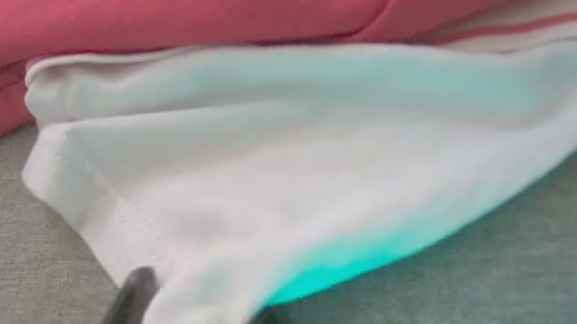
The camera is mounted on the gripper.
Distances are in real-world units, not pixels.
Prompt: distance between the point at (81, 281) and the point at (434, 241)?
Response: 0.081 metres

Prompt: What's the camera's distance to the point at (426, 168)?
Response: 0.099 metres

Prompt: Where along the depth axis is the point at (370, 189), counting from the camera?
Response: 0.098 metres

